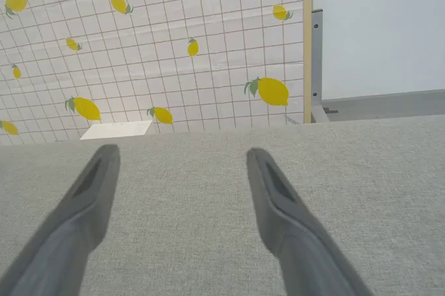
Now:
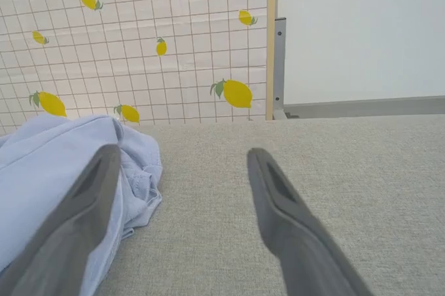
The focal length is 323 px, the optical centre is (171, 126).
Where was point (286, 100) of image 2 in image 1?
[326, 96]
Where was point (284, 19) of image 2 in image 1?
[320, 11]
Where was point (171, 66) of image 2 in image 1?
[203, 67]
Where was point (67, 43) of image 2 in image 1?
[99, 48]
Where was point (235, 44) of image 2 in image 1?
[269, 41]
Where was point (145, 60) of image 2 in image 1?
[177, 61]
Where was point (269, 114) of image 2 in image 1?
[307, 110]
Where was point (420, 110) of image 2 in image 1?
out of view
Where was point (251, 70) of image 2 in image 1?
[287, 67]
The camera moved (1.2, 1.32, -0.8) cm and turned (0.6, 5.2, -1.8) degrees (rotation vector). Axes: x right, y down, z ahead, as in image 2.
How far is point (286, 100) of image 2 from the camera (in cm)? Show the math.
Match in image 1: (326, 96)
Lens distortion: small
Corrected for the turn = (326, 96) rotated by (-0.6, -5.2, 1.8) degrees = (292, 105)
Shift in x = 292 - 286 = 6 px, too small to triangulate
Depth ≈ 101.6 cm
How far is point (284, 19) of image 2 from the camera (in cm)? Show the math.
Match in image 1: (320, 11)
Lens distortion: small
Corrected for the turn = (320, 11) rotated by (-0.6, -5.2, 1.8) degrees = (289, 23)
Shift in x = 289 - 284 = 5 px, too small to triangulate
Depth ≈ 89.1 cm
